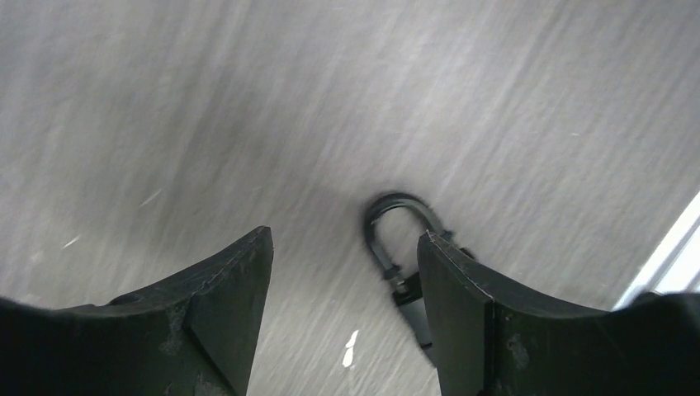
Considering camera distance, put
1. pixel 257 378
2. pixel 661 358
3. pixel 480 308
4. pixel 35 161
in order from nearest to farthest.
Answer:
pixel 661 358
pixel 480 308
pixel 35 161
pixel 257 378

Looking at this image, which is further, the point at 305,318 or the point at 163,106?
the point at 305,318

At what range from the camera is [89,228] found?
18.4 cm

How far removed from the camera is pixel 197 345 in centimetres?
7.8

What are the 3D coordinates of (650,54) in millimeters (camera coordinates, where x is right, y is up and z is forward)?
(166, 80, 196)

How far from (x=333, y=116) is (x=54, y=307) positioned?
18.4 centimetres

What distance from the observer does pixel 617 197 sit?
21.8 centimetres

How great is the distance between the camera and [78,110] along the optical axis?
0.552 ft

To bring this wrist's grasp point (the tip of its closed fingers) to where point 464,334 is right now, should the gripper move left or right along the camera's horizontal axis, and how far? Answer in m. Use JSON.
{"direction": "right", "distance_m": 0.032}

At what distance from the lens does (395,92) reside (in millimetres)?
185

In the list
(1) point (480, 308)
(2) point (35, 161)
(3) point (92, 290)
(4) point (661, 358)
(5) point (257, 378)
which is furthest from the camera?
(5) point (257, 378)

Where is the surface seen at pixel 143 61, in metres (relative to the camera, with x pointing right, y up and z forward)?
(-0.098, 0.065, 0.166)

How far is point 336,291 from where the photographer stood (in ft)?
0.69

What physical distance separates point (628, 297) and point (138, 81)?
323 millimetres

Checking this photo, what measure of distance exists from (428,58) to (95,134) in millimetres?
169

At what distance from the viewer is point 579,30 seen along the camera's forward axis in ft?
0.62

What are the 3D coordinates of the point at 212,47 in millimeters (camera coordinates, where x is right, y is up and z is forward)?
(-66, 72, 168)

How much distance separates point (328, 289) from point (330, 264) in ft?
0.05

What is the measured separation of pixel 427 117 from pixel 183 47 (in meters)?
0.12

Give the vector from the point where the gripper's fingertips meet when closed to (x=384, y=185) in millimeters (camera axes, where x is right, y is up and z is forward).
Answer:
(21, 24, 48)

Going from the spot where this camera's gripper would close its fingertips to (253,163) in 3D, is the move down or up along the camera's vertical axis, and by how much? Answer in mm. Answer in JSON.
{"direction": "up", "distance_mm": 35}

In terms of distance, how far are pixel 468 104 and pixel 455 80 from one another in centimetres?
1.5

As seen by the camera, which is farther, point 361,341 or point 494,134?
point 361,341

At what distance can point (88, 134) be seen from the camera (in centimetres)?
17.2

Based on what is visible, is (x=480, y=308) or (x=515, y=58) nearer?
(x=480, y=308)

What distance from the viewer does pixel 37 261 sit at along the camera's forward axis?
7.28 inches

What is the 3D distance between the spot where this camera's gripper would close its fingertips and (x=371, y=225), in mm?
52
